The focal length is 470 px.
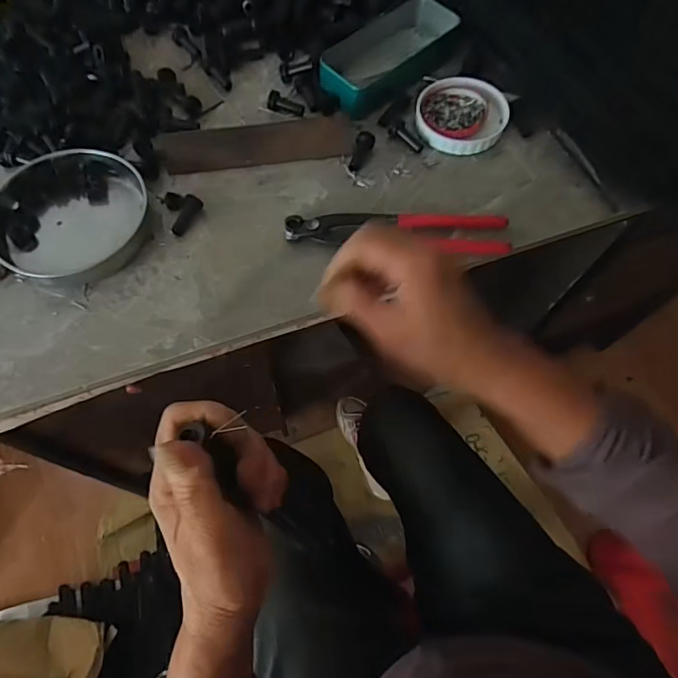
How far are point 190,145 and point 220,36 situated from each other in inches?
6.19

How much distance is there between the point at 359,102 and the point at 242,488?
44.1cm

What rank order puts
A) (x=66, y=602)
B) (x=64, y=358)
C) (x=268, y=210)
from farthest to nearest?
(x=66, y=602) → (x=268, y=210) → (x=64, y=358)

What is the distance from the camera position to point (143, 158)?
0.472 m

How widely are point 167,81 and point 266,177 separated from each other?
17.6cm

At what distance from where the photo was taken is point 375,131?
0.510m

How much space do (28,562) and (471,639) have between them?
104.7 cm

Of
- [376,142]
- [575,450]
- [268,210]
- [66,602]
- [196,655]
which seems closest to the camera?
[196,655]

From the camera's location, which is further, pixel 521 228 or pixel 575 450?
pixel 521 228

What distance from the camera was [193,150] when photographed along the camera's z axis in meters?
0.482

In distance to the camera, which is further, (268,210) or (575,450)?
(268,210)

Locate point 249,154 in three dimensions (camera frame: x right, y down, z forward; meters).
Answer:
(-0.091, -0.185, 0.487)

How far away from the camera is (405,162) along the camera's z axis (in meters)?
0.490

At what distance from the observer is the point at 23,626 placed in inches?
32.16

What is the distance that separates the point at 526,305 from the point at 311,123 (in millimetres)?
567

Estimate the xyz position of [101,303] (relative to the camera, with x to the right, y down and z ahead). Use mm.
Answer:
(-210, -30, 406)

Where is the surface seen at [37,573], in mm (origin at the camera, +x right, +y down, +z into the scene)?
(-694, 540, 1007)

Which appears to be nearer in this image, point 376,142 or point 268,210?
point 268,210

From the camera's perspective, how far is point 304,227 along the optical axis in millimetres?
428

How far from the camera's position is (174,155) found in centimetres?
47.6

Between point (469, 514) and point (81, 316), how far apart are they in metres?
0.423

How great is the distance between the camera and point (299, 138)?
0.489m

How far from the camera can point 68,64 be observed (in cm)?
50.9
